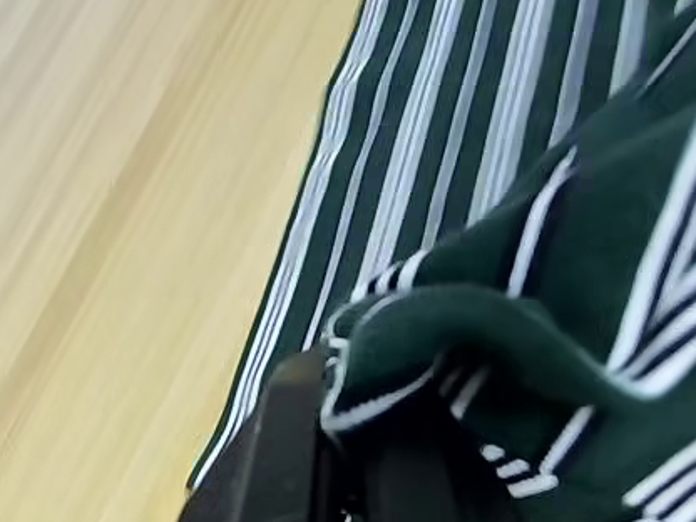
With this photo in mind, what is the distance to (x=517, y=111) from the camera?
0.598 ft

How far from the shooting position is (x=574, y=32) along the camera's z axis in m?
0.180

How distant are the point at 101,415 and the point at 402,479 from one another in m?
0.232

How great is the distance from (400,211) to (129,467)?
166mm

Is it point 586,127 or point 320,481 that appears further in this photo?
point 586,127

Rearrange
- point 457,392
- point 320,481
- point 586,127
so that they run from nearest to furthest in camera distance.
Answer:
point 320,481 < point 457,392 < point 586,127

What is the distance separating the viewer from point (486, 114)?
0.619 feet

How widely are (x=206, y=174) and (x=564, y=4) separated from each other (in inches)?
7.19

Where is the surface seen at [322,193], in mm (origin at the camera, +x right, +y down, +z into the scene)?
(-11, -28, 213)

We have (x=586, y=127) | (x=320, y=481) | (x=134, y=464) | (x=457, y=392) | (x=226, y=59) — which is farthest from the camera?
(x=226, y=59)

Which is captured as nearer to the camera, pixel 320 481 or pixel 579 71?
pixel 320 481

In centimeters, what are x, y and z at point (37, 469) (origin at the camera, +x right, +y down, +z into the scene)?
(-16.0, 10.8, 25.0)

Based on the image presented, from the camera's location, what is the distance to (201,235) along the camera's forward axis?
26.1 cm

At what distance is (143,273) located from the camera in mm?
273

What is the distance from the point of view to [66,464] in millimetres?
241

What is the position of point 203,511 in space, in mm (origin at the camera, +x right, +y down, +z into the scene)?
(-17, 30, 57)

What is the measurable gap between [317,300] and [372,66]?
4.38 inches

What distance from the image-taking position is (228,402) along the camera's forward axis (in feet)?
0.681

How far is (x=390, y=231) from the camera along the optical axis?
0.190 meters

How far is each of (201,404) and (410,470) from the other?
0.176 m

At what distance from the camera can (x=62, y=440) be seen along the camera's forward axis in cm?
25.0

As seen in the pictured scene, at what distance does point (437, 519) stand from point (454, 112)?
16.7cm

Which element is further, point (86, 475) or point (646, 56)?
point (86, 475)
